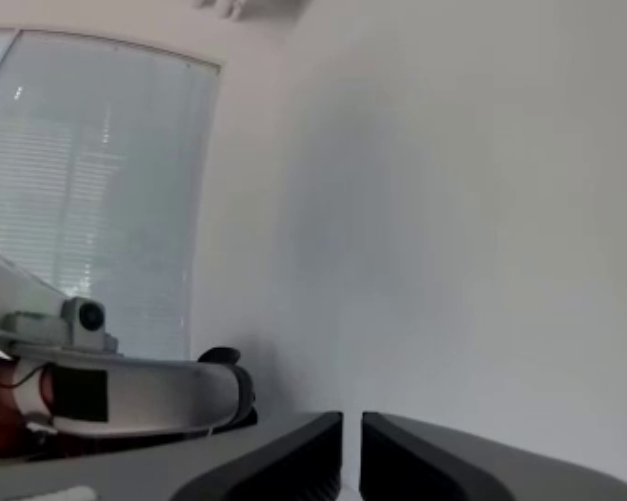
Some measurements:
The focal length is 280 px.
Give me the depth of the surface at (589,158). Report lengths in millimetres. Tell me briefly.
233 millimetres.
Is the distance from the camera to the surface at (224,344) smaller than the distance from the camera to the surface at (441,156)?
no
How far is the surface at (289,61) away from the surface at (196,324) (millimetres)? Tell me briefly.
About 1317 millimetres, straight-line.
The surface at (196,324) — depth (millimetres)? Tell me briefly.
It's about 1120 millimetres away.
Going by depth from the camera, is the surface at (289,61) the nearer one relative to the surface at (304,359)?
no
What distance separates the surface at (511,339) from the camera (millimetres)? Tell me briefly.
About 301 millimetres from the camera.
